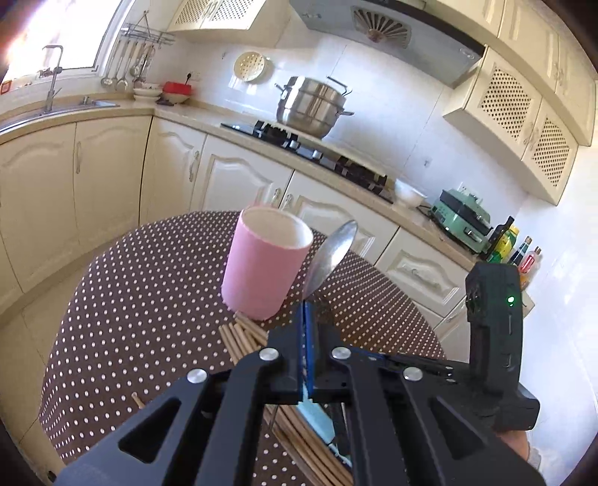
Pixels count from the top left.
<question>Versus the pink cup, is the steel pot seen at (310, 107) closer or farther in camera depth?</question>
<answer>farther</answer>
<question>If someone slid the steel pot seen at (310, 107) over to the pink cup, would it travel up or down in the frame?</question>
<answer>down</answer>
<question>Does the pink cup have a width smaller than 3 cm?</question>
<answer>nope</answer>
